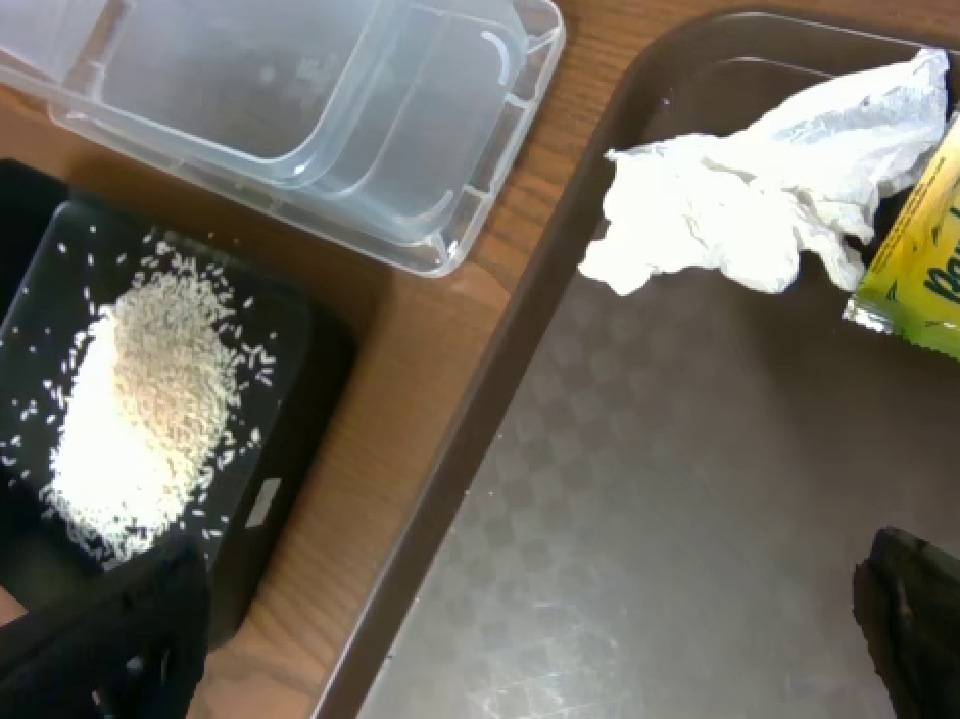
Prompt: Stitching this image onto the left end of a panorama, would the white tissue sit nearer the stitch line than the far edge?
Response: yes

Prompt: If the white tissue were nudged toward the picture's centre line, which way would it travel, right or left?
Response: left

